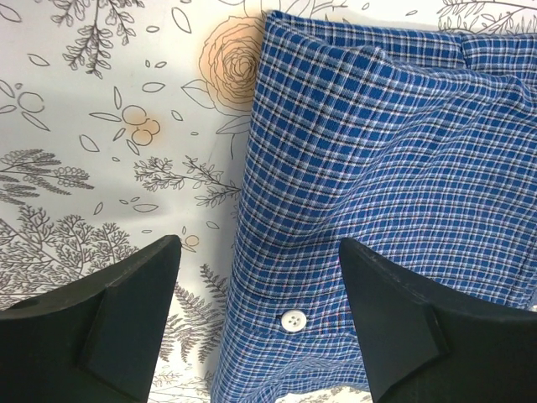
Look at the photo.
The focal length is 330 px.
[request] How far from the tips of my gripper is the white button?
[reply] Distance from the claw tips to the white button is estimated at 4.7 cm.
